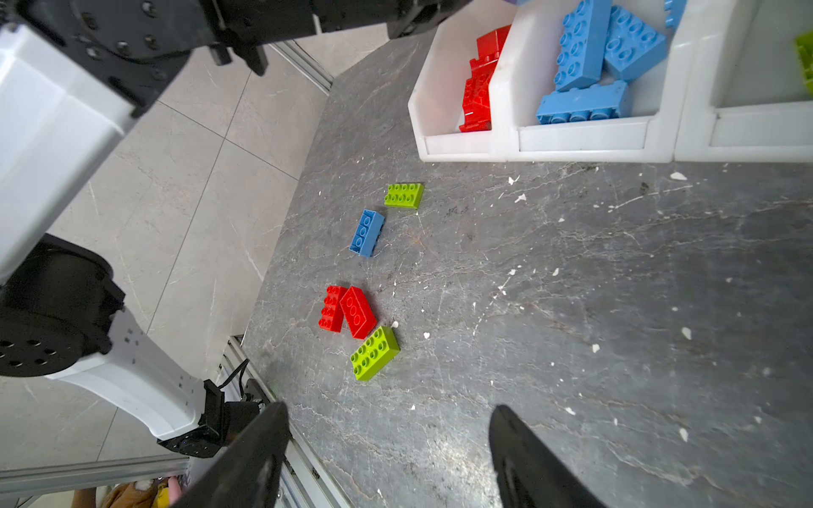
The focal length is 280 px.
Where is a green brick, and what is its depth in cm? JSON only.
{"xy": [379, 348], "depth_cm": 33.5}
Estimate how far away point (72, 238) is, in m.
0.559
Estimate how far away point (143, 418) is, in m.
0.347
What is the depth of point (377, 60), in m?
0.622
